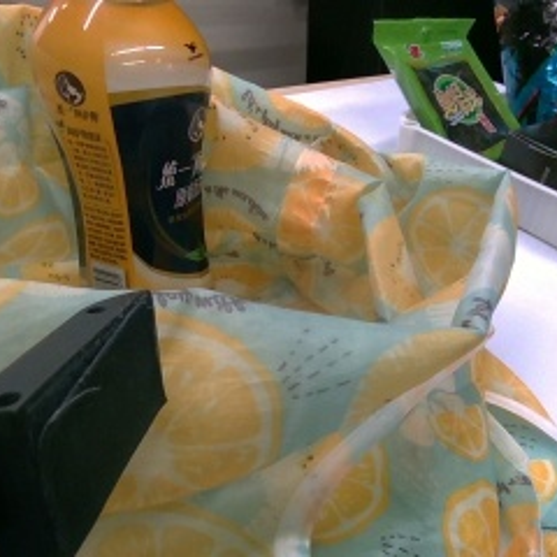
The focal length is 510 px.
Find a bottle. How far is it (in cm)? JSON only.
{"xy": [131, 140], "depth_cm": 17.5}
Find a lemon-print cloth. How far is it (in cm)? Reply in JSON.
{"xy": [305, 384], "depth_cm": 11.0}
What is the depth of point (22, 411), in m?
0.054
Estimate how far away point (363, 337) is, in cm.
11.4
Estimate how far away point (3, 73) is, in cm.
18.8
